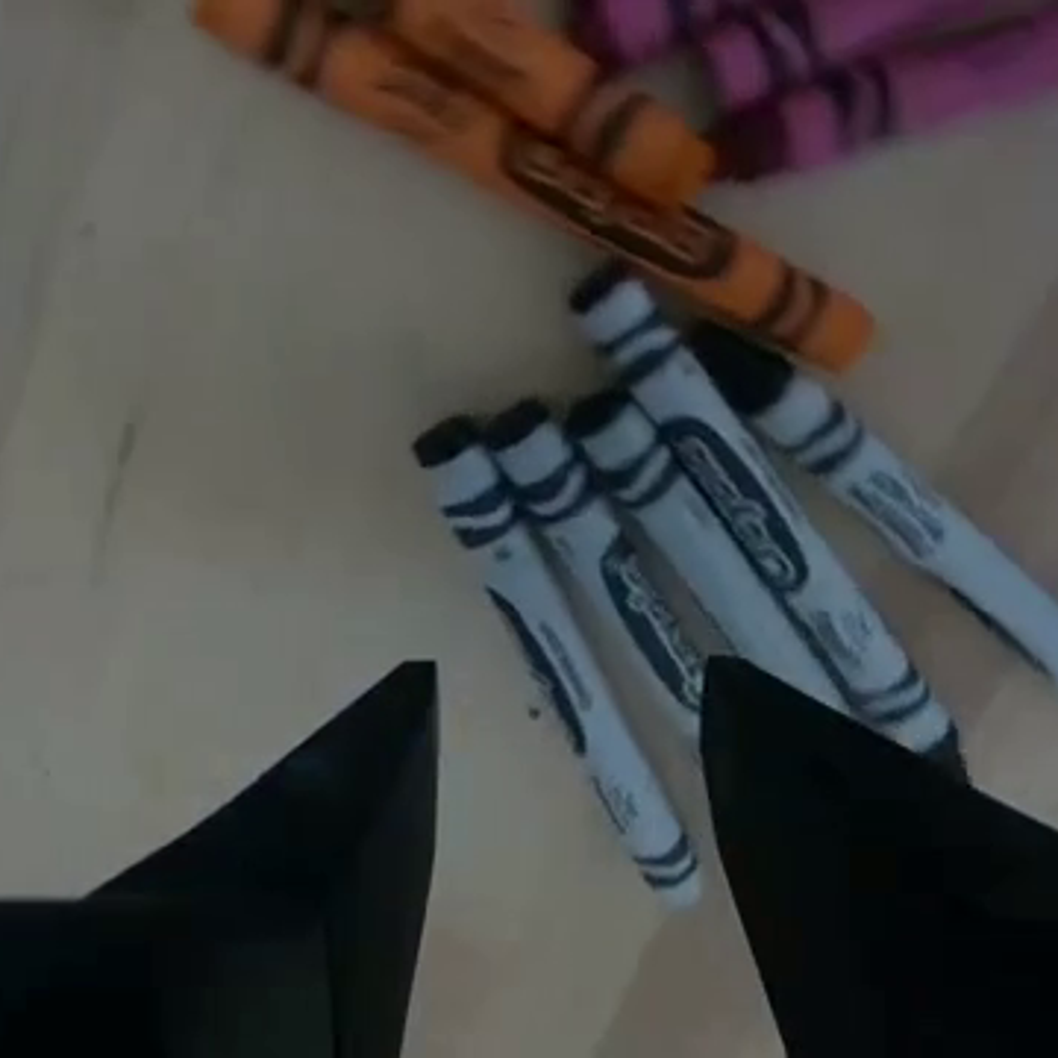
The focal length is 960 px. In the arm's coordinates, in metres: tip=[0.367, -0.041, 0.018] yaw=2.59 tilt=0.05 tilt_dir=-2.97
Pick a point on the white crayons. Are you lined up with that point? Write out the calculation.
White crayons: at (709, 574)
Spot straight below the gripper: (553, 630)
Error right in the image ≈ 0.019 m
Error up in the image ≈ 0.008 m
Image right, in the arm's axes = (cos(yaw), sin(yaw)) = (cos(2.59), sin(2.59)) = (-0.852, 0.524)
Image up, in the arm's axes = (-sin(yaw), cos(yaw)) = (-0.524, -0.852)
Move = error right × image right + error up × image up = 0.019 × (-0.852, 0.524) + 0.008 × (-0.524, -0.852) = (-0.020, 0.003) m
New position = tip + move = (0.367, -0.041) + (-0.020, 0.003) = (0.347, -0.038) m
Distance to move = √((-0.020)² + 0.003²) = 0.02022 m
Lined up (within 0.02 m)? 0.02022 ≥ 0.02, so no
